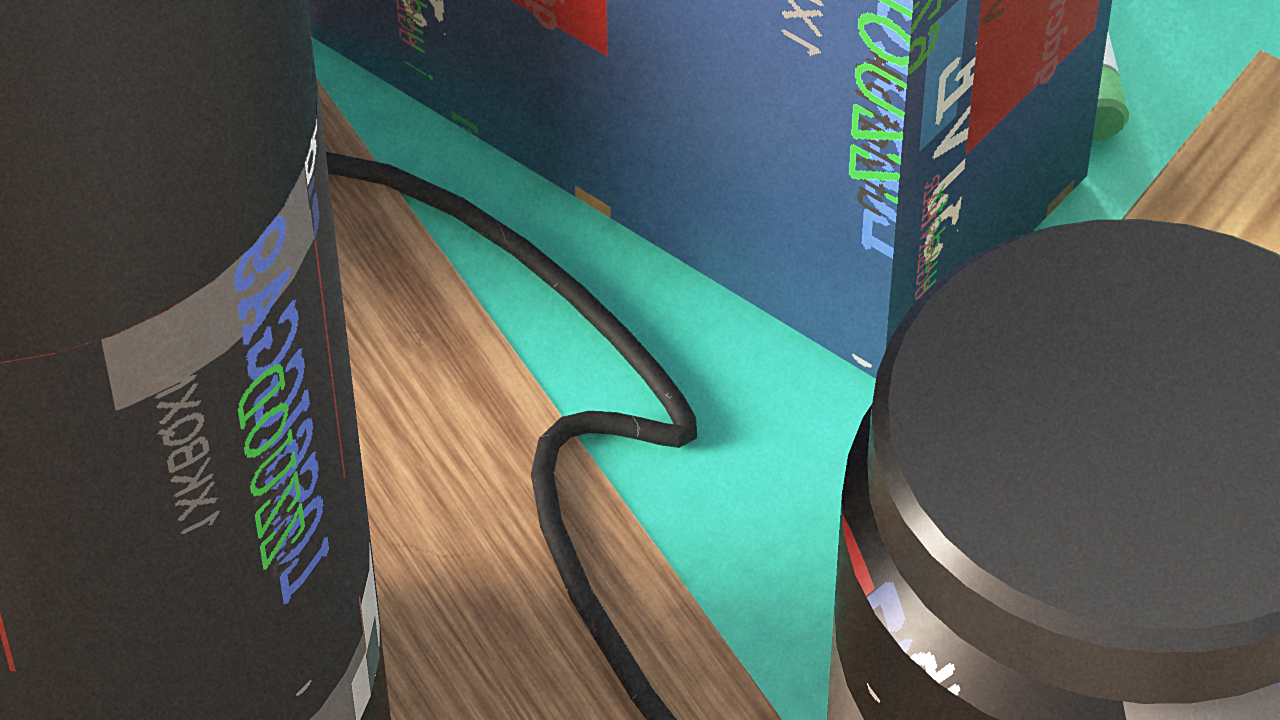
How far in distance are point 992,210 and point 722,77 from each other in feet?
0.18

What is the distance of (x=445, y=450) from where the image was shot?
55.0cm

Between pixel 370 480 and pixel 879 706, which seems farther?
pixel 370 480

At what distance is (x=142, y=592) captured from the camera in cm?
40.7

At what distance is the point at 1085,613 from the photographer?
0.40 m

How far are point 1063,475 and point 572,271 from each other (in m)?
0.18

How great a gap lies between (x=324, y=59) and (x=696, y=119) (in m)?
0.09

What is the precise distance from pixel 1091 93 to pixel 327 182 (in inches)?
7.87

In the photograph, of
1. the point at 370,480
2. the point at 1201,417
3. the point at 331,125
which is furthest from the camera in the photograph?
the point at 331,125

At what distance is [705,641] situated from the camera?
526 mm

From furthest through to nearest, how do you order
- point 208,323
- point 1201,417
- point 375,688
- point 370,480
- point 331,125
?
1. point 331,125
2. point 370,480
3. point 375,688
4. point 1201,417
5. point 208,323

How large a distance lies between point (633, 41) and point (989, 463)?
0.15 metres

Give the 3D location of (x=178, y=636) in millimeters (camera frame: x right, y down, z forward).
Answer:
(-57, 34, 416)

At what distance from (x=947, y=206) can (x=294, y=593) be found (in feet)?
0.51

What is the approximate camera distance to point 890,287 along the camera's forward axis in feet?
1.77

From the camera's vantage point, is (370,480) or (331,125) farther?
(331,125)

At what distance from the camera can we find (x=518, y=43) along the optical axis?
0.56 metres

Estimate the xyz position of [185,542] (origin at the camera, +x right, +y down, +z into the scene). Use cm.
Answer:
(-5.5, 2.2, 40.4)

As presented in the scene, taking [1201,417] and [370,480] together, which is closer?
[1201,417]

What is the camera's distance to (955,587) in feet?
1.33

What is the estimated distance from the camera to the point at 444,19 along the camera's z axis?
1.890ft

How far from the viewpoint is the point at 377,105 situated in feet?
1.97

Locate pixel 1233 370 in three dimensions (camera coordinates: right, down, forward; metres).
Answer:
(0.075, 0.001, 0.421)
